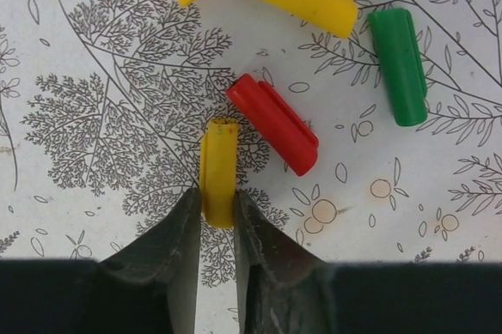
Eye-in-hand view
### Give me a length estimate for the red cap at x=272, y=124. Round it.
approx. 4 centimetres

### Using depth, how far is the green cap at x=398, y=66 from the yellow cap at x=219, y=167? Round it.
approx. 7 centimetres

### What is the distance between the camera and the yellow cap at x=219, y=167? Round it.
approx. 14 centimetres

